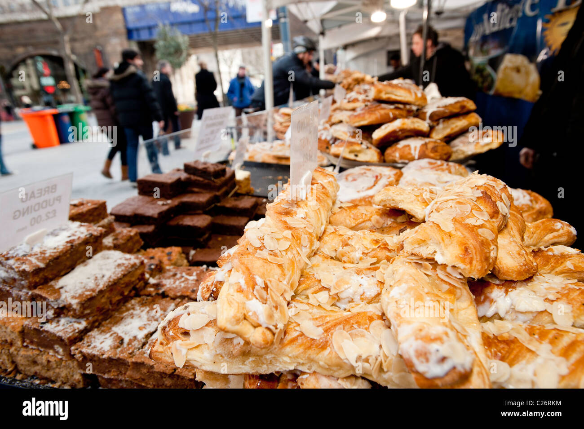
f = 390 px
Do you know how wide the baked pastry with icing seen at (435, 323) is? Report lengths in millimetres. Around 71 mm across.
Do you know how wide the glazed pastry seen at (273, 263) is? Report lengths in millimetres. Around 67 mm across.
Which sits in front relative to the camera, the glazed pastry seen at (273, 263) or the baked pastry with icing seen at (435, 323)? The baked pastry with icing is closer.
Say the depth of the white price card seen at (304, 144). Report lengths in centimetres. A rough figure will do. Close to 54 cm.
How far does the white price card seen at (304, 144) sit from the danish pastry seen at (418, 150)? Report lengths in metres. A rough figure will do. My estimate is 0.37 m.
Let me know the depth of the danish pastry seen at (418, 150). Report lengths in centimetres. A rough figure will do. About 81 cm.
